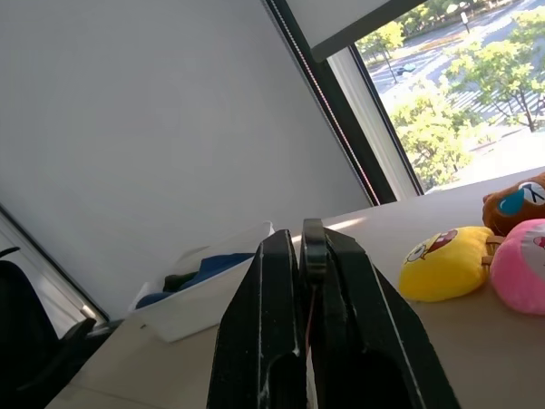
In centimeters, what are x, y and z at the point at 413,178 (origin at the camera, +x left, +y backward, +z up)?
(-32.6, -82.7, 6.0)

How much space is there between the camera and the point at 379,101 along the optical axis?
2.655ft

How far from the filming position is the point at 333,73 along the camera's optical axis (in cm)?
72.8

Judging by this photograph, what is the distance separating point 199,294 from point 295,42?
531 millimetres

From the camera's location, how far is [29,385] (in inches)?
31.84

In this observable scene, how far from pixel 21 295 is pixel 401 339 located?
1178 millimetres

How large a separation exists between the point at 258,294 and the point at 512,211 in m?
0.31

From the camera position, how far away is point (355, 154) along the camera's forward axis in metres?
0.76

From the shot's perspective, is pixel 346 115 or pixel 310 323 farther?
pixel 346 115

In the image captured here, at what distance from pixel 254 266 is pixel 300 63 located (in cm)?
72.8

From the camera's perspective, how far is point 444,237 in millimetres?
316

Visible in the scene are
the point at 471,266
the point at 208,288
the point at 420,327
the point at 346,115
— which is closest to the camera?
the point at 420,327

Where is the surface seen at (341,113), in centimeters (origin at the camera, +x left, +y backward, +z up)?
(-14.3, -74.2, 18.6)

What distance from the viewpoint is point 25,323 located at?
38.03 inches

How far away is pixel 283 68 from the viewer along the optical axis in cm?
78.6

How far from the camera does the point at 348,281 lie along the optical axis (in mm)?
69

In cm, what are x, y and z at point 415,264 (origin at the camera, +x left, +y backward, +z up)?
(-12.9, -32.1, -5.4)

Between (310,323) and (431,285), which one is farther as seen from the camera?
(431,285)

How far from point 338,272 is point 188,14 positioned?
34.88 inches

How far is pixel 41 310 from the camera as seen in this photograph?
38.82 inches

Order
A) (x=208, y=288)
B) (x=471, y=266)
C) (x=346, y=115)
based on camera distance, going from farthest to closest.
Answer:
1. (x=346, y=115)
2. (x=208, y=288)
3. (x=471, y=266)
